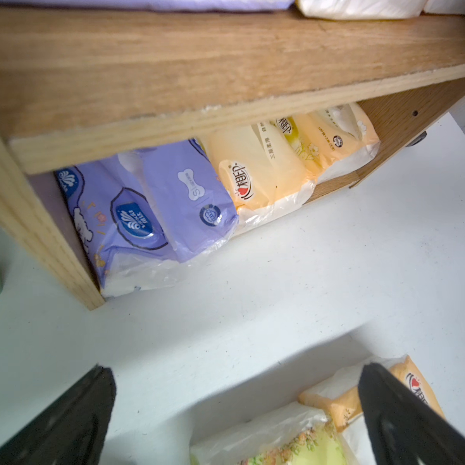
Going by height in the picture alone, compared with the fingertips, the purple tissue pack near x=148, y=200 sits higher.
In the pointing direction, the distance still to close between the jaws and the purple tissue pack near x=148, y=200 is 0.086 m.
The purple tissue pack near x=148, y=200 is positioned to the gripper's left.
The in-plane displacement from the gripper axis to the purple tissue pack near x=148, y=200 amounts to 0.055 m left and 0.031 m up.
